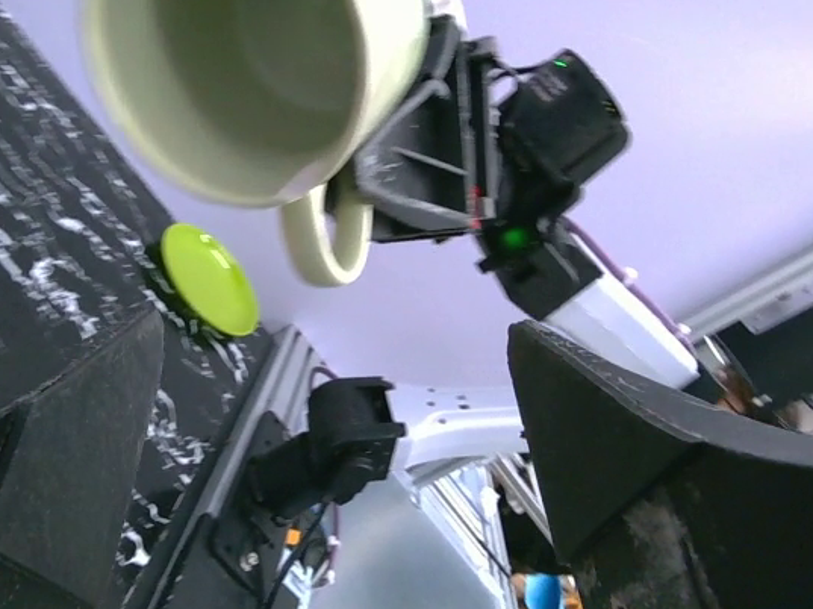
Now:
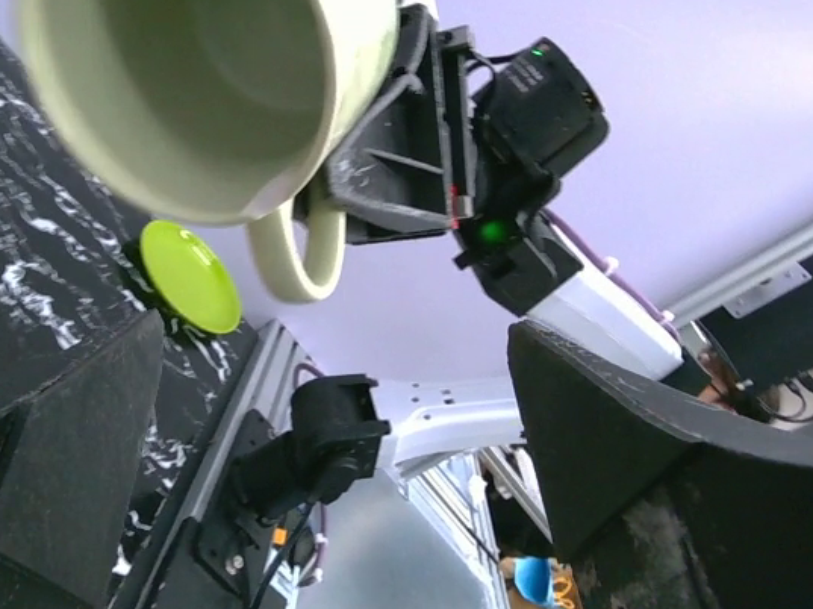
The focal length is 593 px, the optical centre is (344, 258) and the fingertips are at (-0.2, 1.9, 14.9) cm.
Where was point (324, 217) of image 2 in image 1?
[351, 209]
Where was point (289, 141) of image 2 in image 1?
[320, 136]
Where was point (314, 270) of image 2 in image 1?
[340, 256]
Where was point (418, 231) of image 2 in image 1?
[440, 229]
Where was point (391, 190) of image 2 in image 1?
[415, 187]
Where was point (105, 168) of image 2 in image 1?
[150, 151]
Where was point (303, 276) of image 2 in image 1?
[330, 260]
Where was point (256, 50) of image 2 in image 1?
[291, 50]
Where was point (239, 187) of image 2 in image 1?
[273, 173]
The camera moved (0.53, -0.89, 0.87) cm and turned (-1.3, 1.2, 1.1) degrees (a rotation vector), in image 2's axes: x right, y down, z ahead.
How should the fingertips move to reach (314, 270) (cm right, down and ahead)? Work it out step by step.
In image 1: (340, 256)
Lens distortion: small
Without the rotation = (340, 256) rotated by (1.3, -1.2, -1.1) degrees = (327, 243)
Disparity in y = 243 - 270 = -27 px
Pixels from centre = 243 - 258 = -15 px
Depth = (focal length × move down - pixels from centre × move ahead) / disparity = (593 × (-0.89) - (-15) × 0.87) / (-27) = (-527.77 - (-13.05)) / (-27) = -514.72 / (-27) = 19.1 cm
Right of the camera = (x - centre x) × depth / focal length = (314 - 344) × 19.1 / 593 = -1.0 cm
Down from the camera = (y - centre y) × depth / focal length = (270 - 258) × 19.1 / 593 = 0.4 cm
Offset = (right, down, depth) - fingertips = (-1.0, 0.4, 19.1) - (-0.2, 1.9, 14.9) = (-0.8, -1.5, 4.2) cm
Between the fingers? no
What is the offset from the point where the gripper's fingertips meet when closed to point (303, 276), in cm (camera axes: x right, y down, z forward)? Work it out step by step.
In image 1: (330, 260)
Lens distortion: small
Without the rotation = (330, 260) rotated by (1.3, -1.2, -1.1) degrees = (317, 247)
Disparity in y = 247 - 276 = -29 px
Pixels from centre = 247 - 258 = -11 px
Depth = (focal length × move down - pixels from centre × move ahead) / disparity = (593 × (-0.89) - (-11) × 0.87) / (-29) = (-527.77 - (-9.57)) / (-29) = -518.2 / (-29) = 17.9 cm
Right of the camera = (x - centre x) × depth / focal length = (303 - 344) × 17.9 / 593 = -1.2 cm
Down from the camera = (y - centre y) × depth / focal length = (276 - 258) × 17.9 / 593 = 0.5 cm
Offset = (right, down, depth) - fingertips = (-1.2, 0.5, 17.9) - (-0.2, 1.9, 14.9) = (-1.0, -1.4, 3.0) cm
Between the fingers? no
